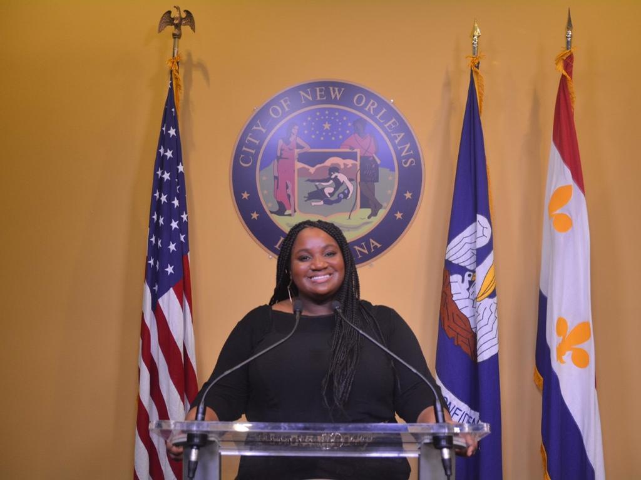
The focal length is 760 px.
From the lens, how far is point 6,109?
12.2 feet

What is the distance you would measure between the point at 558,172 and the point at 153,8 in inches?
82.5

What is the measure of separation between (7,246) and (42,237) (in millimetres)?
175

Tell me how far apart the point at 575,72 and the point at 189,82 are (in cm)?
186

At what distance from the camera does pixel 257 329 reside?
7.97ft

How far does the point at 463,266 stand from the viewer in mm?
3373

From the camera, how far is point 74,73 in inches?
147

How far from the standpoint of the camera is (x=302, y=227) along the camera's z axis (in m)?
2.58

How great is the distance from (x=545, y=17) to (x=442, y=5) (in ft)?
1.63

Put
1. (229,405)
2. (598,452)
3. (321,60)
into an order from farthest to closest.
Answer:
1. (321,60)
2. (598,452)
3. (229,405)

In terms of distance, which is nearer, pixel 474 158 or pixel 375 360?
pixel 375 360

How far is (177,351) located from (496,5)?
7.32 feet

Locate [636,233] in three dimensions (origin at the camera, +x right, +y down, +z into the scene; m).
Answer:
(1.47, -0.03, 3.54)

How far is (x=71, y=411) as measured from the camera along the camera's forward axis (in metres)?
3.55

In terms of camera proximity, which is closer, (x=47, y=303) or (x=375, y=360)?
(x=375, y=360)

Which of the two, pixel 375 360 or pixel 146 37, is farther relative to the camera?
pixel 146 37

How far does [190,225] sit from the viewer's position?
11.9 feet

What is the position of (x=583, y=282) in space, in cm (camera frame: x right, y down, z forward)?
(111, 18, 322)

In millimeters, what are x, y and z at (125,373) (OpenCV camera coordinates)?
(-911, 624, 3562)

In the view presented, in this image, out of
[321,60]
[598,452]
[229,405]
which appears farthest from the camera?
[321,60]

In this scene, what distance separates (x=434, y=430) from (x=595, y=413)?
1767mm

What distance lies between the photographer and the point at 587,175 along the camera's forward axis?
3584 millimetres

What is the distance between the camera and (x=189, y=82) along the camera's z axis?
12.2ft
